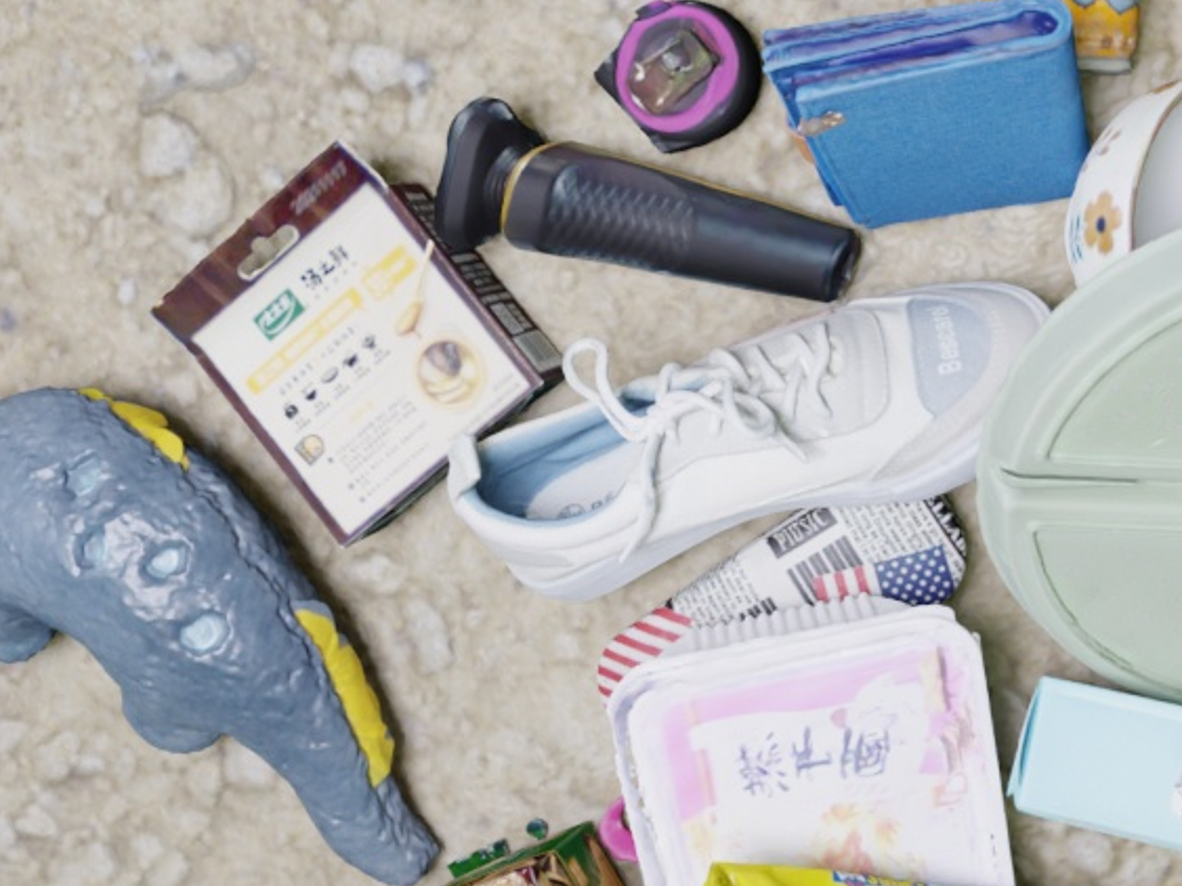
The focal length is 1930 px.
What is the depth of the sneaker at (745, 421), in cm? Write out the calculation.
Opposite edges: (446, 493), (1048, 311)
True size across the line of sight ~ 23.6 cm
Size in the image = sqrt((1048 - 446)**2 + (493 - 311)**2) = 629 px
Depth = focal length * true size / size in the image = 1930 * 23.6 / 629 = 72.4 cm
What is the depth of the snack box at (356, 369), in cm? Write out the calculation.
Opposite edges: (243, 222), (446, 469)
True size across the line of sight ~ 13.0 cm
Size in the image = sqrt((446 - 243)**2 + (469 - 222)**2) = 320 px
Depth = focal length * true size / size in the image = 1930 * 13.0 / 320 = 78.4 cm
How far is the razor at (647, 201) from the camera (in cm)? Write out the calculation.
Opposite edges: (440, 177), (860, 236)
True size across the line of sight ~ 16.7 cm
Size in the image = sqrt((860 - 440)**2 + (236 - 177)**2) = 424 px
Depth = focal length * true size / size in the image = 1930 * 16.7 / 424 = 76.0 cm
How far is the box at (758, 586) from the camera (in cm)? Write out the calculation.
Opposite edges: (605, 647), (967, 542)
True size across the line of sight ~ 15.1 cm
Size in the image = sqrt((967 - 605)**2 + (647 - 542)**2) = 377 px
Depth = focal length * true size / size in the image = 1930 * 15.1 / 377 = 77.3 cm
